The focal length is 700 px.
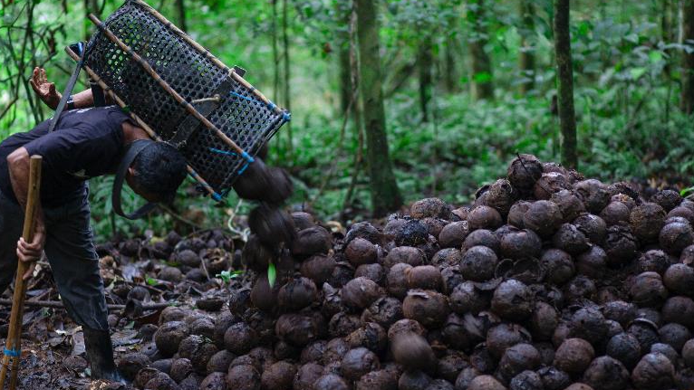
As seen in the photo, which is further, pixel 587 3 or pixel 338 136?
pixel 587 3

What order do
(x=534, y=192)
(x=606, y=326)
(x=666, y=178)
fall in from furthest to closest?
1. (x=666, y=178)
2. (x=534, y=192)
3. (x=606, y=326)

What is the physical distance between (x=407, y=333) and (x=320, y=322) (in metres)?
0.60

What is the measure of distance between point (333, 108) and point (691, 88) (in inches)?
321

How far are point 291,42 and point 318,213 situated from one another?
454 cm

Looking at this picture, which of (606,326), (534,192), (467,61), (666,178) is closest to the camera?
(606,326)

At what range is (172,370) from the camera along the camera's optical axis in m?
4.19

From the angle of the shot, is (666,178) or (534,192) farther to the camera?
(666,178)

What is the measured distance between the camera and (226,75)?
3.79 m

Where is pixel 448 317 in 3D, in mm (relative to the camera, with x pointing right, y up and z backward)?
(540, -648, -3723)

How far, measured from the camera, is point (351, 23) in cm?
712

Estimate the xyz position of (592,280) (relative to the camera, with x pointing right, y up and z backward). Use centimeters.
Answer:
(135, -47, -386)

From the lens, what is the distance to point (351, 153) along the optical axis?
32.1ft

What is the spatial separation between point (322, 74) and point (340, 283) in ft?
47.7

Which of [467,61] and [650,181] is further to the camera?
[467,61]

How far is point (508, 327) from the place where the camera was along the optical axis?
11.8ft

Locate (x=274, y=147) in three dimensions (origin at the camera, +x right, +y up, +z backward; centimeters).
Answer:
(-97, 63, -949)

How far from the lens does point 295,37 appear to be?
40.3 ft

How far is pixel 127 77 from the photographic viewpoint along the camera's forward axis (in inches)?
154

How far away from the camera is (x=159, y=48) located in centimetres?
390

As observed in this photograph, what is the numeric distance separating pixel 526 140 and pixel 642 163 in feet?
5.24

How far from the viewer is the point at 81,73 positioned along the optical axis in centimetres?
860

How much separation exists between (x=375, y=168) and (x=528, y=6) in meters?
3.21
